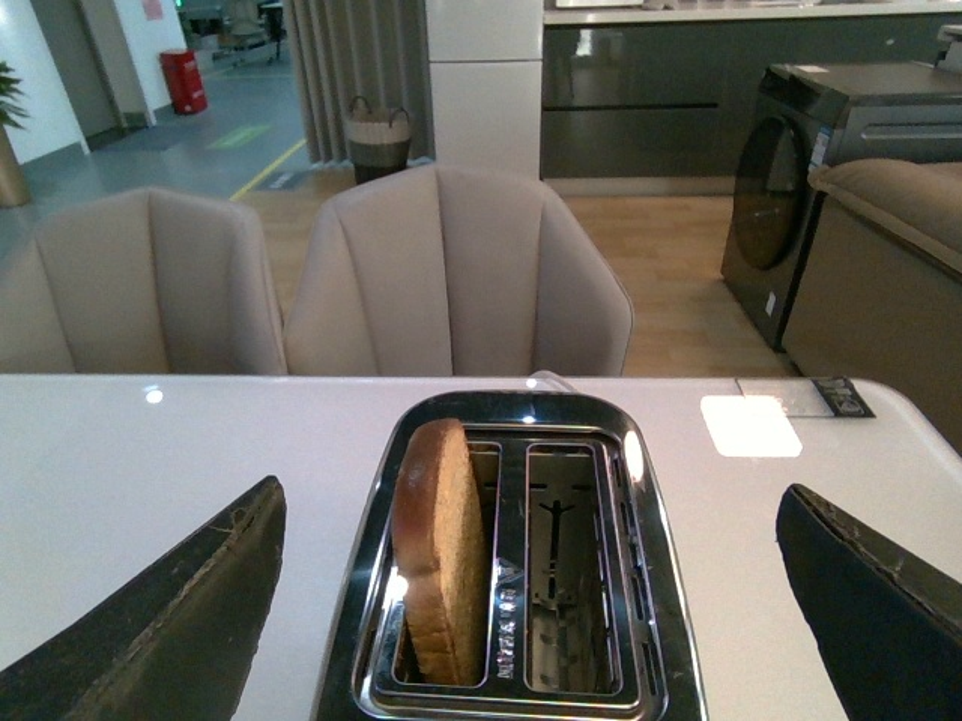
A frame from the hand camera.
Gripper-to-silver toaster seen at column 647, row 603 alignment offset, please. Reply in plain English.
In the plane at right angles to the fingers, the tool must move to align with the silver toaster seen at column 647, row 603 by 62 millimetres to the right and 142 millimetres down.
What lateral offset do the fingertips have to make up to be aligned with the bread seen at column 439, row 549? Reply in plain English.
The off-center distance of the bread seen at column 439, row 549 from the gripper centerline is 25 millimetres to the left.
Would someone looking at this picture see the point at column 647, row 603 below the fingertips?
Yes.
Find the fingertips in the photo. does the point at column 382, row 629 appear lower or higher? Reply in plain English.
In the photo, the point at column 382, row 629 appears lower than the fingertips.
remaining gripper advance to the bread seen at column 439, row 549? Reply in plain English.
Along the gripper's pointing direction, the bread seen at column 439, row 549 lies ahead of the fingertips by 98 millimetres.
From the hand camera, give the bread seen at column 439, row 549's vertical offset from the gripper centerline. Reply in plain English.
In the wrist view, the vertical jog that puts the tool tip in line with the bread seen at column 439, row 549 is 116 millimetres down.
